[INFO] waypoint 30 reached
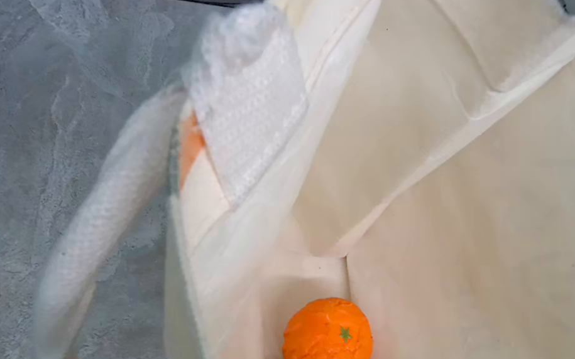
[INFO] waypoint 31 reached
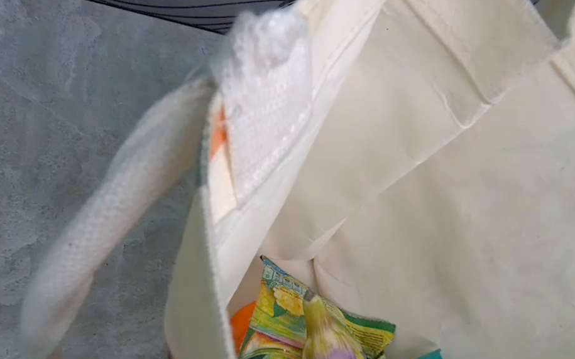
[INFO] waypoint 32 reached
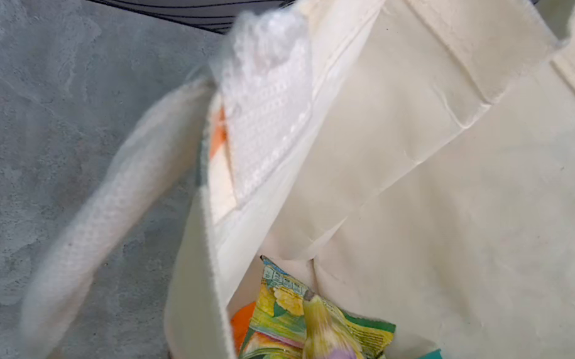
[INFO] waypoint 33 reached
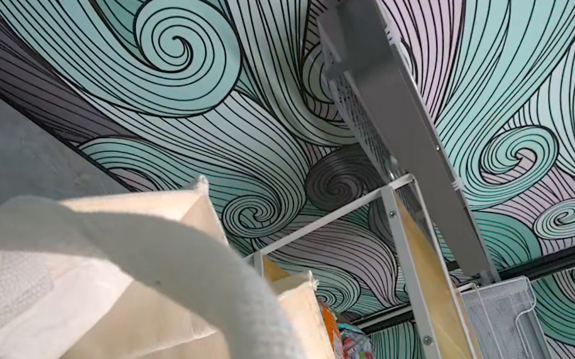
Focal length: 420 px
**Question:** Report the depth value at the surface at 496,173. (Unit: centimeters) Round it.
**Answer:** 72

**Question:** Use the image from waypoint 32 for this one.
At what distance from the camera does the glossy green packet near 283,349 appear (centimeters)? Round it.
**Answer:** 27

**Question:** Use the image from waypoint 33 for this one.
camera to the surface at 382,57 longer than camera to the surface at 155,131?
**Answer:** nope

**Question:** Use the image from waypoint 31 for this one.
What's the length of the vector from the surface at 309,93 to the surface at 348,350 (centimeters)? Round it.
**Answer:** 19

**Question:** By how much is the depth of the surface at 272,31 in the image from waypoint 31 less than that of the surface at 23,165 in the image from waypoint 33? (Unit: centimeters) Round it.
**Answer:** 38

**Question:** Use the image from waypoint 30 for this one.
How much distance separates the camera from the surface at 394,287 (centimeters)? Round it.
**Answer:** 31

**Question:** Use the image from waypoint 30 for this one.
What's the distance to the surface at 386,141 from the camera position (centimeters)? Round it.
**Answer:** 21

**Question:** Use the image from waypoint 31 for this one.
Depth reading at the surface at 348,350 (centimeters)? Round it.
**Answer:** 26

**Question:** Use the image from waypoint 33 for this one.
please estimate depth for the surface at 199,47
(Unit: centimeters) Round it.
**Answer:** 52

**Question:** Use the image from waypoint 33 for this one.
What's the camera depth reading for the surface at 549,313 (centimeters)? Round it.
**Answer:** 85

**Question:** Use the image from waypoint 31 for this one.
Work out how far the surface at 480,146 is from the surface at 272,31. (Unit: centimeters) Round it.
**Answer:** 17

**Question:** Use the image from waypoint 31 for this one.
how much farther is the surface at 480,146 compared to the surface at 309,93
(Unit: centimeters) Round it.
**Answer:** 11

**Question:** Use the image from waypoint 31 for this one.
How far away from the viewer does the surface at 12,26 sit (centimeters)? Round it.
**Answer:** 46

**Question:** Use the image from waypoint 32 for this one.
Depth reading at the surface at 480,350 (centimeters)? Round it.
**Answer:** 27

